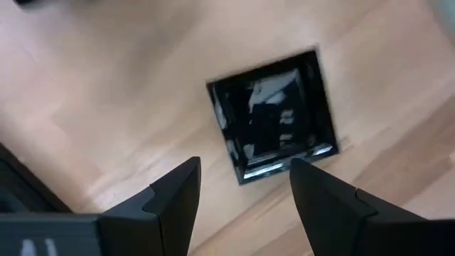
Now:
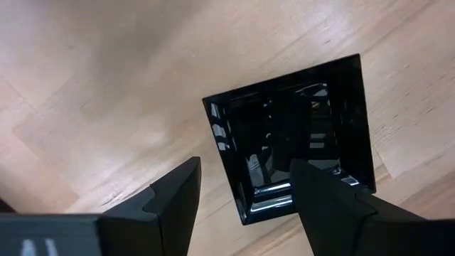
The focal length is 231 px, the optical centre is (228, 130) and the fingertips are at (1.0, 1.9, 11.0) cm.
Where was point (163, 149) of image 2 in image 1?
[174, 128]
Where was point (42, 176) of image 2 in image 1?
[73, 156]
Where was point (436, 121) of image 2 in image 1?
[382, 101]
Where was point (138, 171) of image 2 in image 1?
[153, 149]
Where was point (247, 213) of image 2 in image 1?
[243, 178]
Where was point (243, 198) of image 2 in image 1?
[240, 166]
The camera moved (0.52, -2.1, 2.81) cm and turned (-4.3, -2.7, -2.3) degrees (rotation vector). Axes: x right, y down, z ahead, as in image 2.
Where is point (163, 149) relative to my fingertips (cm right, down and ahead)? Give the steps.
In image 1: (174, 128)
Lens distortion: small
Corrected for the turn = (174, 128) rotated by (4.3, 2.7, 2.3) degrees = (186, 109)
Parallax in y = 109 - 149 = -40 px
Pixels from centre = 109 - 130 = -21 px
Depth = (focal length * move down - pixels from centre * move ahead) / parallax = (231 * (-2.1) - (-21) * 2.81) / (-40) = (-485.1 - (-59.01)) / (-40) = -426.09 / (-40) = 10.7 cm
Right of the camera = (x - centre x) * depth / focal length = (163 - 228) * 10.7 / 231 = -3.0 cm
Down from the camera = (y - centre y) * depth / focal length = (149 - 130) * 10.7 / 231 = 0.9 cm
Offset = (right, down, depth) - fingertips = (-3.0, 0.9, 10.7) - (1.0, 1.9, 11.0) = (-4.0, -1.0, -0.3) cm
Between the fingers? maybe
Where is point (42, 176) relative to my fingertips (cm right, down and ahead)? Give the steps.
In image 1: (73, 156)
Lens distortion: small
Corrected for the turn = (73, 156) rotated by (4.3, 2.7, 2.3) degrees = (88, 132)
Parallax in x = 88 - 42 = 46 px
Pixels from centre = 88 - 228 = -140 px
Depth = (focal length * move right - pixels from centre * move ahead) / parallax = (231 * 0.52 - (-140) * 2.81) / 46 = (120.12 - (-393.4)) / 46 = 513.52 / 46 = 11.2 cm
Right of the camera ~ -9.2 cm
Down from the camera ~ 2.3 cm
Offset = (right, down, depth) - fingertips = (-9.2, 2.3, 11.2) - (1.0, 1.9, 11.0) = (-10.2, 0.4, 0.2) cm
Between the fingers? no
